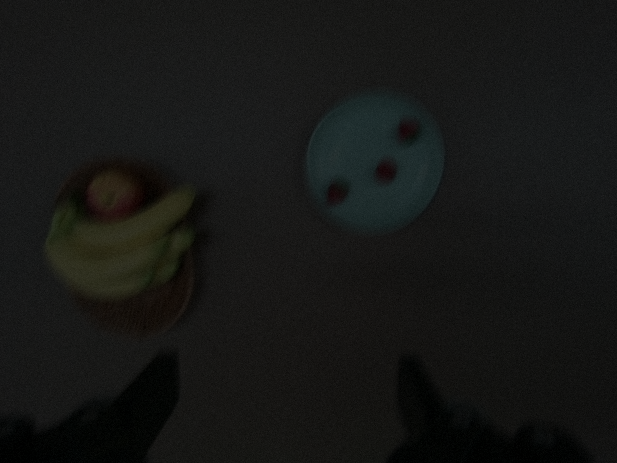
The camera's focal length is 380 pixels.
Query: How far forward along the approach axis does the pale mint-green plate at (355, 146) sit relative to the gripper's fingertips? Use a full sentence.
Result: The approach depth from the fingertips to the pale mint-green plate at (355, 146) is about 40.9 cm.
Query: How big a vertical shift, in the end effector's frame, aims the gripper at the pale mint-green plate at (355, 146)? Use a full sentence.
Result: Relative to where the jaws point in the wrist view, the pale mint-green plate at (355, 146) is 16.1 cm up.
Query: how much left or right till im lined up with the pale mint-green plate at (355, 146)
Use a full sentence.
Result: I need to move sideways to line up with the pale mint-green plate at (355, 146), and the move is 7.5 cm to the right.
